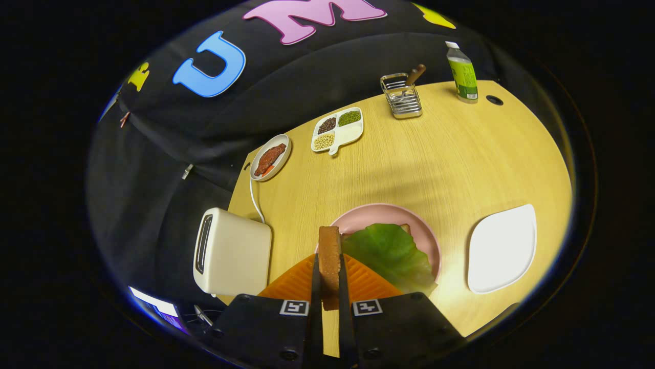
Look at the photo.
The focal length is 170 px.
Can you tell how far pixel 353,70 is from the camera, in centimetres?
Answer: Approximately 39.3 centimetres.
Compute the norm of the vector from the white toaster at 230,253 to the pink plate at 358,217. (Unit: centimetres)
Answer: Approximately 26.7 centimetres.
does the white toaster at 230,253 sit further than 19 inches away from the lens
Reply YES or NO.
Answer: NO.
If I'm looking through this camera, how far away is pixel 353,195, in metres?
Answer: Approximately 0.334 metres.
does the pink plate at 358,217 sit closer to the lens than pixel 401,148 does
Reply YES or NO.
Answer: YES.
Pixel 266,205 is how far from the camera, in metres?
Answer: Approximately 0.479 metres.
